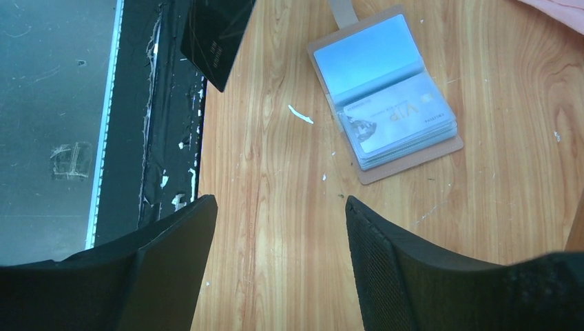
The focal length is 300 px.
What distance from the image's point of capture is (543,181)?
268mm

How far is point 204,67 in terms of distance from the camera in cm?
20.7

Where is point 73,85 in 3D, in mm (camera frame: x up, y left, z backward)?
(98, 272, -370)

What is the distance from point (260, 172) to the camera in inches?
12.42

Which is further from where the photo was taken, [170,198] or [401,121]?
[170,198]

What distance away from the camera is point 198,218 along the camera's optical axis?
12.1 centimetres

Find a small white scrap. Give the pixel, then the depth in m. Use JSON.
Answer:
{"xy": [307, 120], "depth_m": 0.315}

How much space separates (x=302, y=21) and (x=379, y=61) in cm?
10.2

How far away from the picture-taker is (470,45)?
0.976ft

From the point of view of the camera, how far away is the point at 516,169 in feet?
0.897

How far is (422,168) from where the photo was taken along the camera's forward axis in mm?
289

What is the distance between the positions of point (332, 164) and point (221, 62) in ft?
0.510

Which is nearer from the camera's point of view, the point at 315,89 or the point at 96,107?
the point at 315,89

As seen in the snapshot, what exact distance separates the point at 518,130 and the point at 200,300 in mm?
356

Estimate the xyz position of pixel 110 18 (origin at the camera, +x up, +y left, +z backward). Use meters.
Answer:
(0.185, 0.229, -0.375)

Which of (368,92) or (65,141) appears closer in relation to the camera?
(368,92)

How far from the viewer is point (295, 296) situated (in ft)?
0.955

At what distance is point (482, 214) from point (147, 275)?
0.292m
